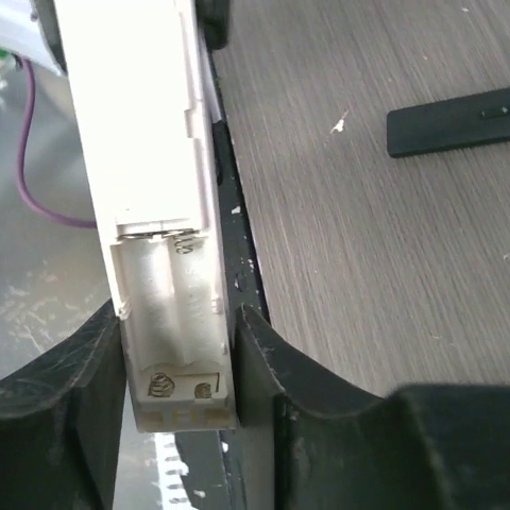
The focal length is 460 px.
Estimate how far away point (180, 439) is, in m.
0.40
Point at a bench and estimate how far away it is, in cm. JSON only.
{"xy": [397, 266], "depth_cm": 34.4}
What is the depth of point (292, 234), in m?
0.40
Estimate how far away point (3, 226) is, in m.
0.62
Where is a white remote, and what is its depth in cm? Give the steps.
Pixel: (153, 159)
Edges: (97, 223), (217, 201)
Span in the image = sqrt((217 - 97)**2 + (223 - 201)**2) = 122 px
Physical span ~ 3.0 cm
Distance from the camera = focal length * physical span / span in the image = 460 * 3.0 / 122 = 11.3 cm
